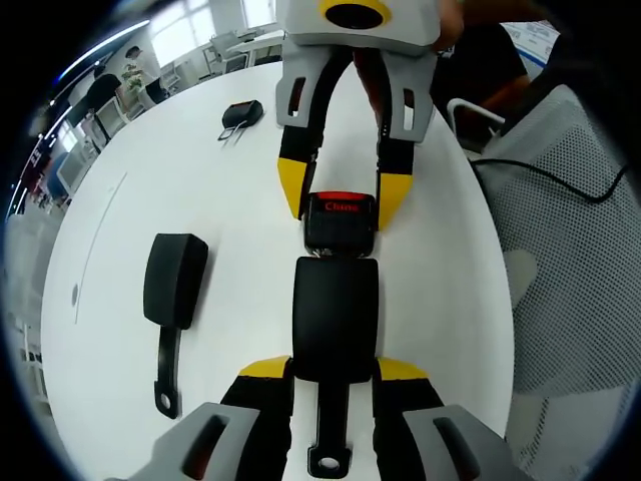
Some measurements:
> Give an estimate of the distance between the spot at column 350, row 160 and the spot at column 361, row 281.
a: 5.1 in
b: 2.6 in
a: 5.1 in
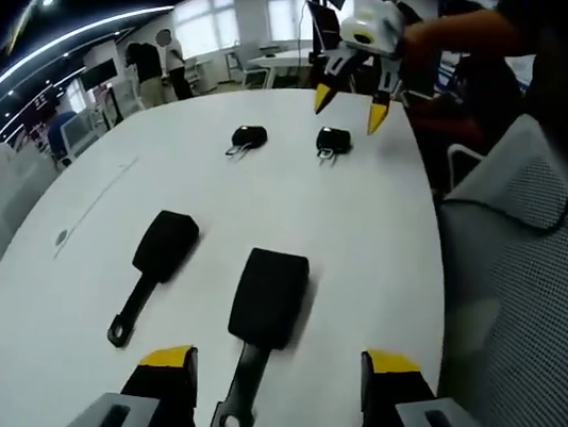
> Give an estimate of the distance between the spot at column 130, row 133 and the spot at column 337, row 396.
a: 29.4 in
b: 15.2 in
a: 29.4 in
